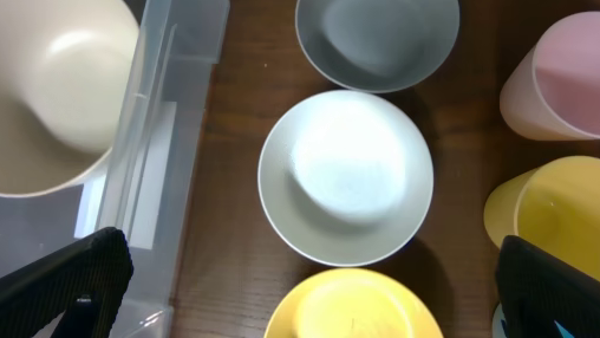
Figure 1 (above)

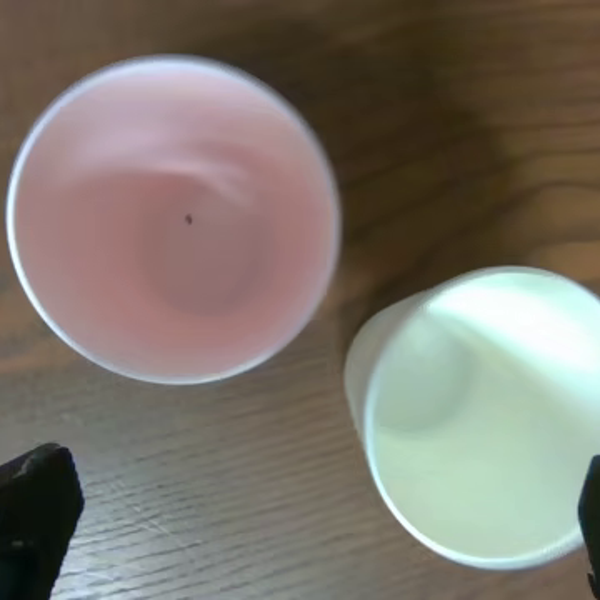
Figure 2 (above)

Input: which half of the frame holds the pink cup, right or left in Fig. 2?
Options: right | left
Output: left
